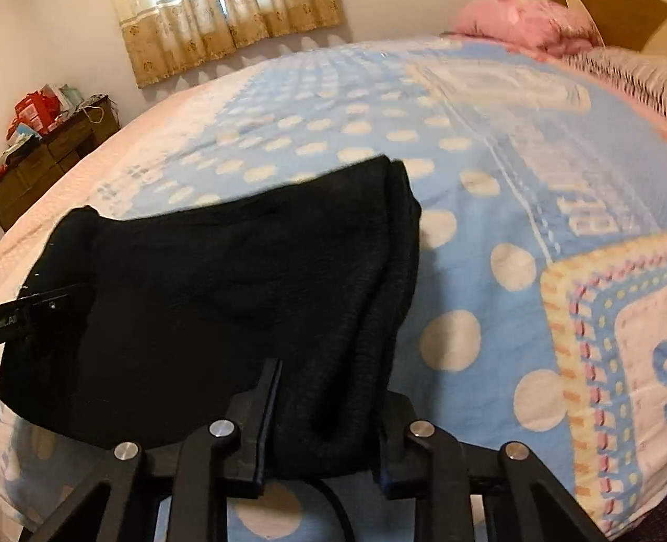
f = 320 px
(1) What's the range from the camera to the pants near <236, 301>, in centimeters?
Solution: 14.7 centimeters
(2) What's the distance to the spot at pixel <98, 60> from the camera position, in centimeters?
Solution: 155.9 centimeters
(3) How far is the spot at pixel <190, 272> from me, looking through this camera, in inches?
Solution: 6.3 inches
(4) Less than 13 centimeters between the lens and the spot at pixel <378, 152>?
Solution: no
